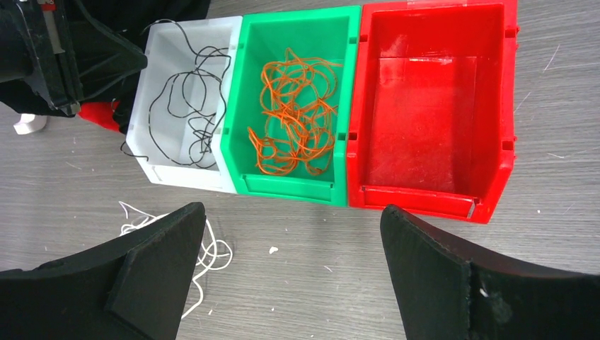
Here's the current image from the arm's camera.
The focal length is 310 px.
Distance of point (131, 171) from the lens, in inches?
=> 16.8 inches
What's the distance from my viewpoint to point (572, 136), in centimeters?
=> 27.4 centimeters
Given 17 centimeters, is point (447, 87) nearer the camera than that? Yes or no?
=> no
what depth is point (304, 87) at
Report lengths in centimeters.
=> 35.6 centimeters
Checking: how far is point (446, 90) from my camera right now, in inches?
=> 12.3 inches
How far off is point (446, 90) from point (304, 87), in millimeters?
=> 152 millimeters
